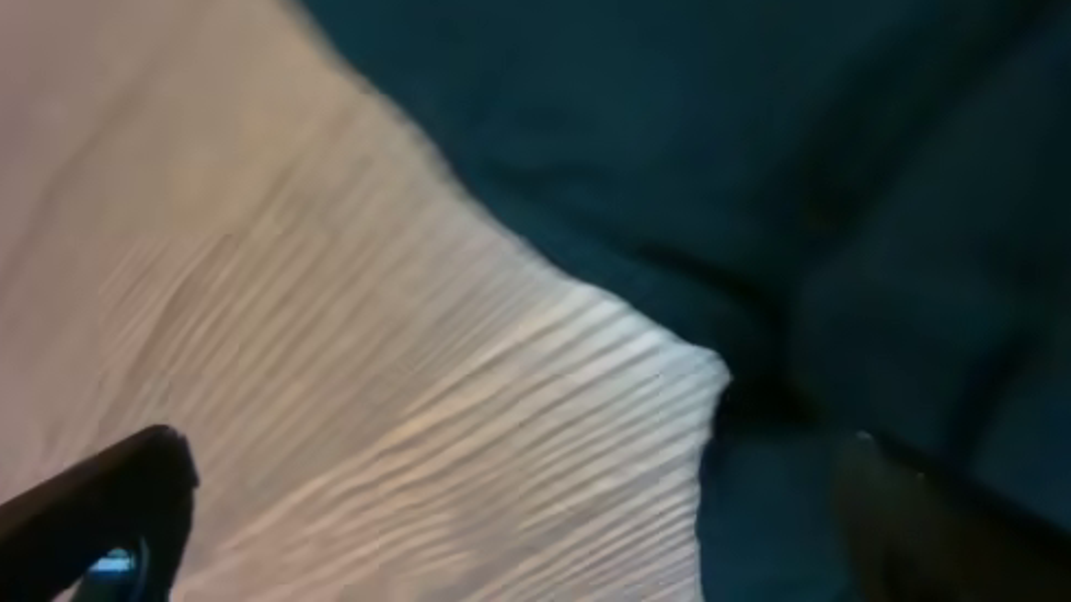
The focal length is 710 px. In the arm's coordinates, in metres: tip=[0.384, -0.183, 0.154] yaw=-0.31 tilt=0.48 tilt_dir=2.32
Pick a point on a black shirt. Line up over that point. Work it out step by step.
Black shirt: at (739, 55)
Spot straight below the gripper: (706, 228)
Error right in the image ≈ 0.007 m
Error up in the image ≈ 0.055 m
Image right, in the arm's axes = (cos(yaw), sin(yaw)) = (cos(-0.31), sin(-0.31)) = (0.952, -0.305)
Image up, in the arm's axes = (-sin(yaw), cos(yaw)) = (0.305, 0.952)
Move = error right × image right + error up × image up = 0.007 × (0.952, -0.305) + 0.055 × (0.305, 0.952) = (0.023, 0.050) m
Goal = tip + move = (0.384, -0.183) + (0.023, 0.050) = (0.407, -0.133) m
Length of the move = √(0.023² + 0.050²) = 0.055 m
Lined up already (within 0.02 m)? 0.055 ≥ 0.02, so no
